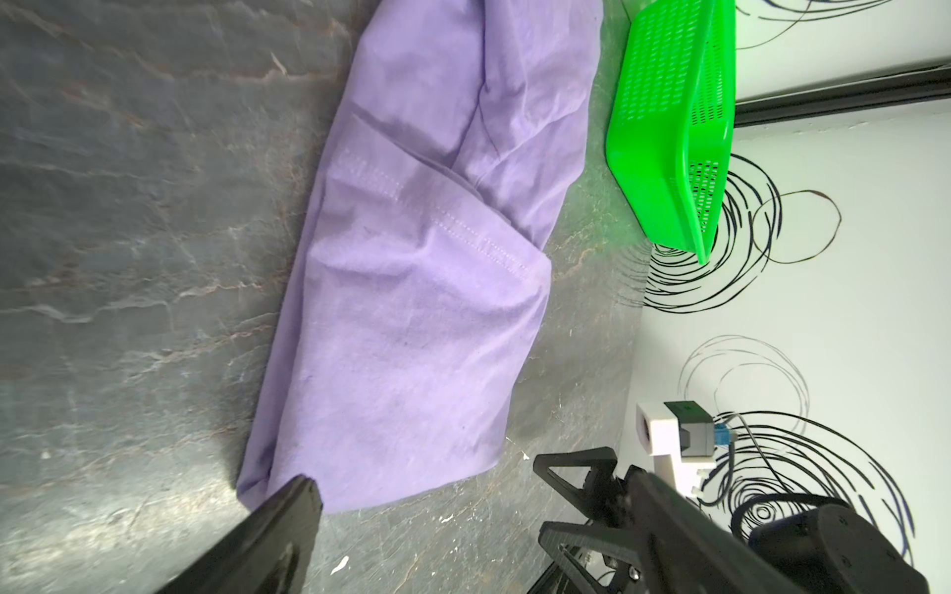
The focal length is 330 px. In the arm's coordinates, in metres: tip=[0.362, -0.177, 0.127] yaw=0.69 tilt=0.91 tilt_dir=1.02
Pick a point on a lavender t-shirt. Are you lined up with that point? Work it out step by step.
Lavender t-shirt: at (427, 288)
Spot straight below the gripper: (332, 399)
Offset right in the picture ≈ 0.064 m
Offset up in the picture ≈ 0.037 m
Picture right, in the arm's axes = (cos(yaw), sin(yaw)) = (cos(0.69), sin(0.69)) = (0.771, 0.637)
Picture up, in the arm's axes = (-sin(yaw), cos(yaw)) = (-0.637, 0.771)
Move = offset right × picture right + offset up × picture up = 0.064 × (0.771, 0.637) + 0.037 × (-0.637, 0.771) = (0.026, 0.069) m
Target = tip + move = (0.362, -0.177) + (0.026, 0.069) = (0.388, -0.108) m
Length of the move = √(0.026² + 0.069²) = 0.074 m
Lined up (within 0.02 m)? 0.074 ≥ 0.02, so no
